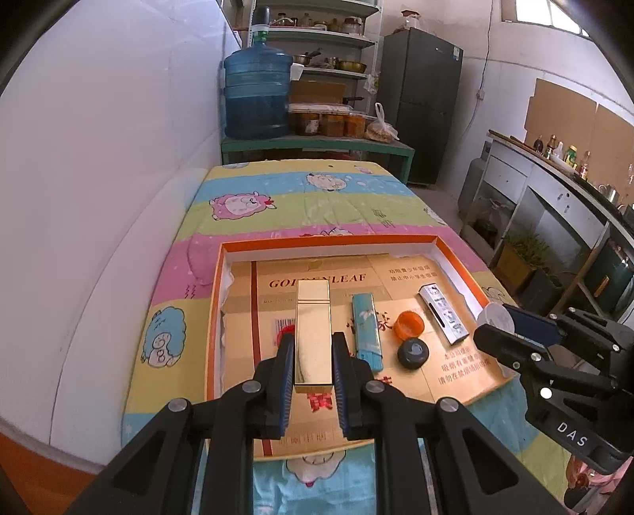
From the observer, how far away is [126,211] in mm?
206

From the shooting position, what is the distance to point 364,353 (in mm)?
203

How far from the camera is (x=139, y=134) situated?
207mm

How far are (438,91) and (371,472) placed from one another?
2.32 meters

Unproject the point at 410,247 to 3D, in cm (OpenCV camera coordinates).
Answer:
(13.8, -4.2, 32.9)

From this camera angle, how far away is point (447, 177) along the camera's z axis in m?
1.97

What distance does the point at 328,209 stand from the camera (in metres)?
0.42

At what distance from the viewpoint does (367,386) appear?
79 millimetres

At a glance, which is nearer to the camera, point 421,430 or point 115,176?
point 421,430

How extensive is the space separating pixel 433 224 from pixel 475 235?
120.4 cm

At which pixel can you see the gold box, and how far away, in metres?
(313, 337), 0.117 metres

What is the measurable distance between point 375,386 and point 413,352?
0.484 feet

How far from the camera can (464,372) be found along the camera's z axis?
0.20 meters

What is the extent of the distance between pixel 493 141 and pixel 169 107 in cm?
152.7

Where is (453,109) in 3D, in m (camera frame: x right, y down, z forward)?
(1.237, -1.481, 1.500)

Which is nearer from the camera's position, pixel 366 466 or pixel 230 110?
pixel 366 466

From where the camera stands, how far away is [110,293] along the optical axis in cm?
17.2

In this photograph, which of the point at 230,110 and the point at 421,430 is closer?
the point at 421,430

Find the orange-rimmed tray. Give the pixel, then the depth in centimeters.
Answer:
(452, 261), 29.6 centimeters
